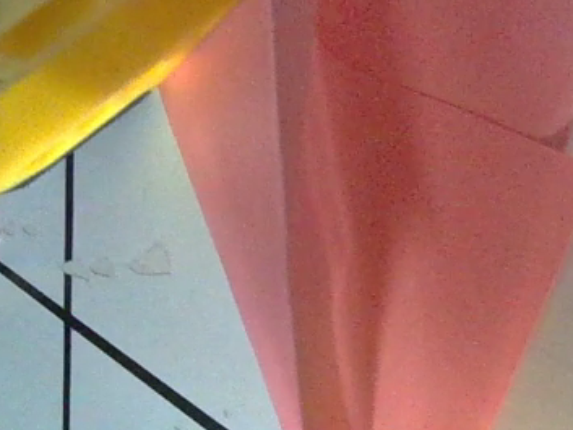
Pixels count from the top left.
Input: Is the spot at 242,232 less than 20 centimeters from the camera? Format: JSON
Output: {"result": true}
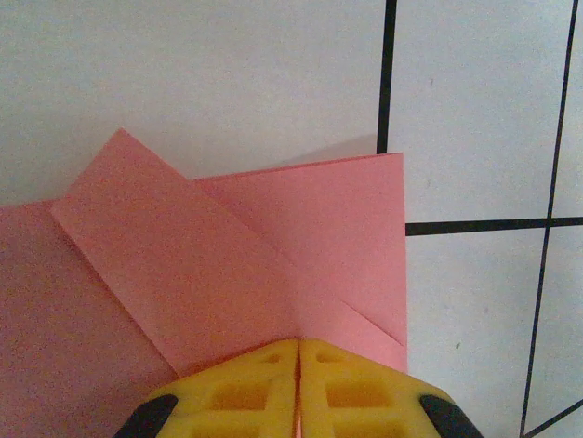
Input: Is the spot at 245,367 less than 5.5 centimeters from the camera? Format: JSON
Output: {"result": false}
